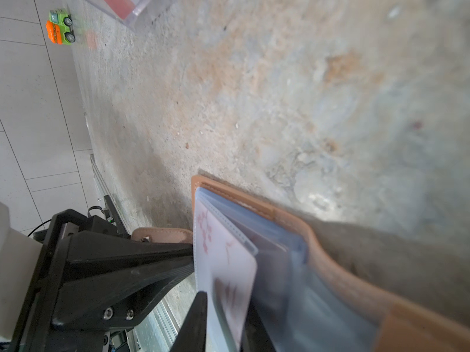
The gripper is lined up with the pink card at column 225, row 251 once it moves 2 millimeters to the right and 20 millimeters up.
Ignoring sideways offset, the pink card at column 225, row 251 is ahead of the fingertips along the gripper's axis by 9 millimeters.
